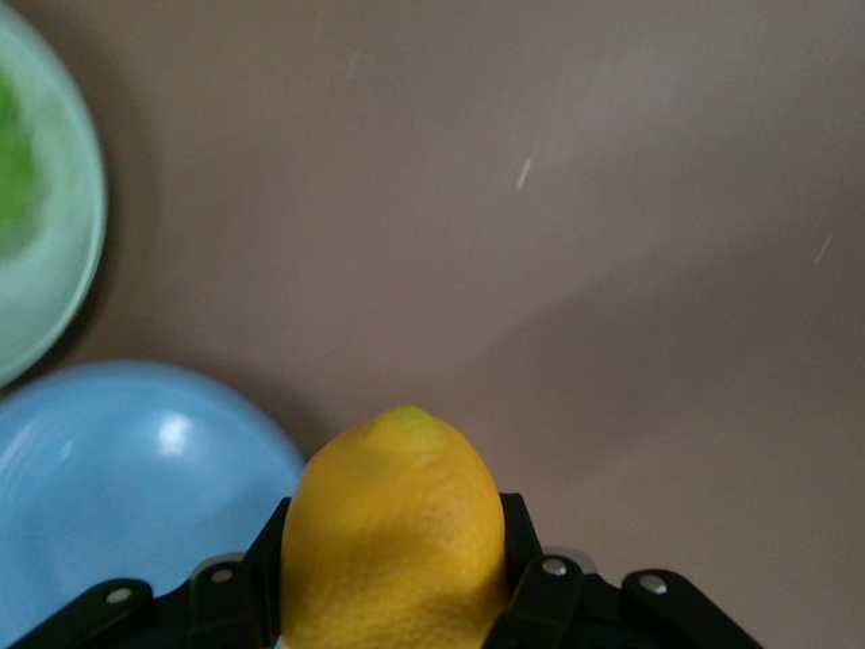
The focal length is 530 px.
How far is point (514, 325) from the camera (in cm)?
27.5
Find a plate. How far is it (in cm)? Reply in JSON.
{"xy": [142, 472], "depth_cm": 27.5}
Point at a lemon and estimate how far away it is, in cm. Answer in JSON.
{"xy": [395, 530], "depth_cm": 11.3}
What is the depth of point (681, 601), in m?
0.100
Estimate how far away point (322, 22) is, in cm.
26.3
